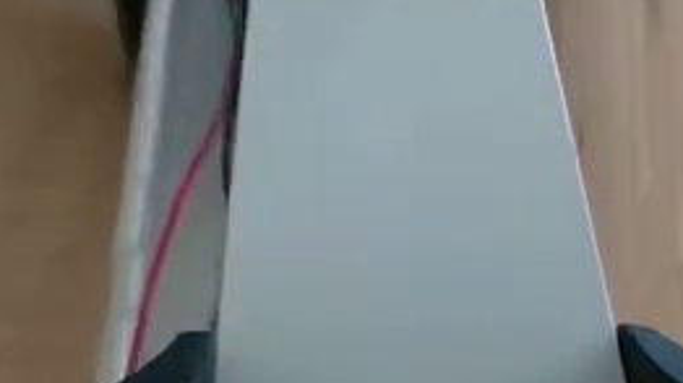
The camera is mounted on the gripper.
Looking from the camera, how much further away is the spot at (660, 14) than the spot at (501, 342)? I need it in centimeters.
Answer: 19.3
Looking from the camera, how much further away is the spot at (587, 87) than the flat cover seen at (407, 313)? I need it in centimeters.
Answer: 16.6
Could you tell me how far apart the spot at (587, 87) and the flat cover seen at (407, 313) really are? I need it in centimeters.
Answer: 18.6
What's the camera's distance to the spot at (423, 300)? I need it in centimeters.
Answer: 10.2
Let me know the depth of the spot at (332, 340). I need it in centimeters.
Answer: 9.9
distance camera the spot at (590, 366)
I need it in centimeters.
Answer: 9.6
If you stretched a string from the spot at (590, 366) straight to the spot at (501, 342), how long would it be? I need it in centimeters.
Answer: 1.0
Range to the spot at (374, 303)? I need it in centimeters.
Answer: 10.2
